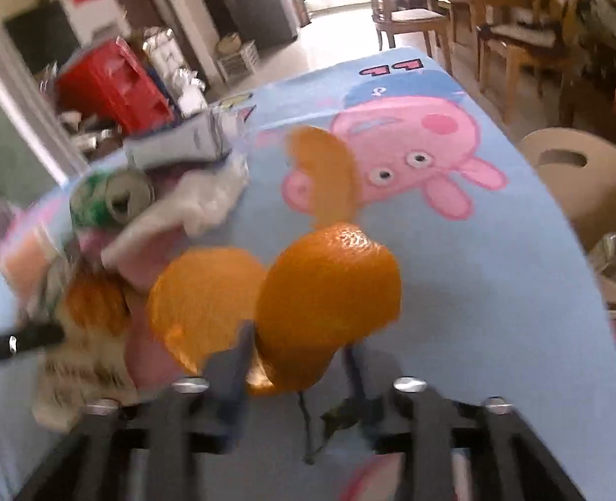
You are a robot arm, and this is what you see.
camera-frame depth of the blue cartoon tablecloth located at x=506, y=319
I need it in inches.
It's about 5.1 in away.
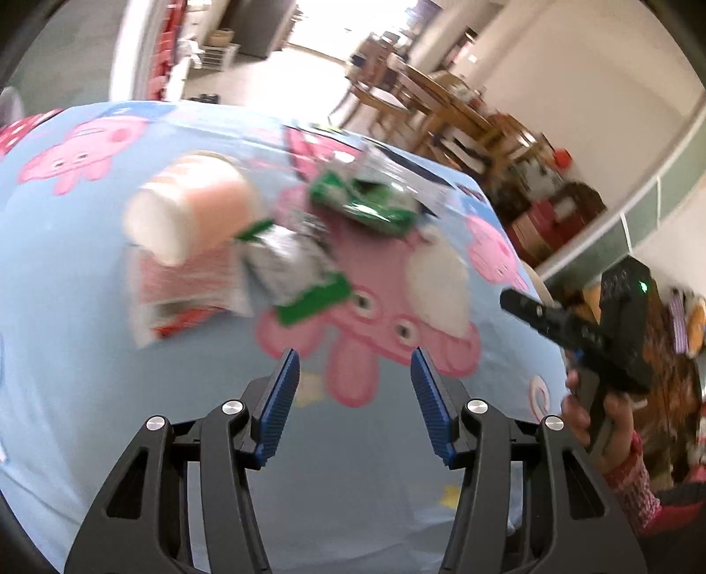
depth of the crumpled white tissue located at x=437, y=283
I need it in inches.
It's about 11.9 in away.
